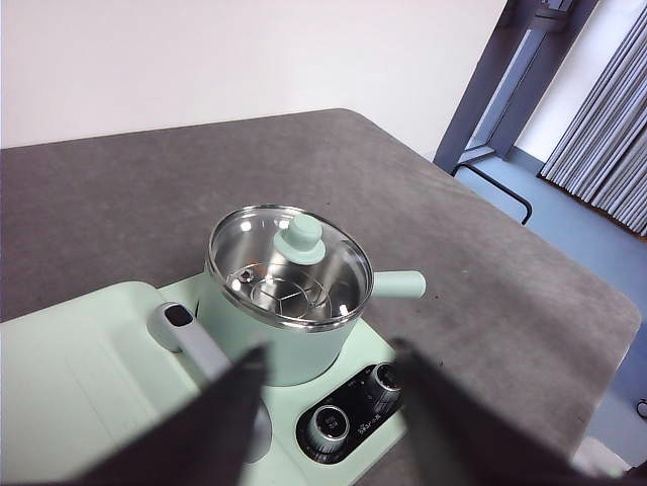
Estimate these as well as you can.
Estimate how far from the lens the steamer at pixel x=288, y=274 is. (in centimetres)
41.6 centimetres

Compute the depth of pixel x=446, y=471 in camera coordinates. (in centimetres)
8.0 centimetres

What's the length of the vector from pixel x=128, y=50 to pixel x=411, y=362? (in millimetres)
732 millimetres

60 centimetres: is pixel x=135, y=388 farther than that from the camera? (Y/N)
N

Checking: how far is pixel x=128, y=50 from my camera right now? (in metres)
0.686 metres

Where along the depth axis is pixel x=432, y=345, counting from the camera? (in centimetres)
61.0 centimetres

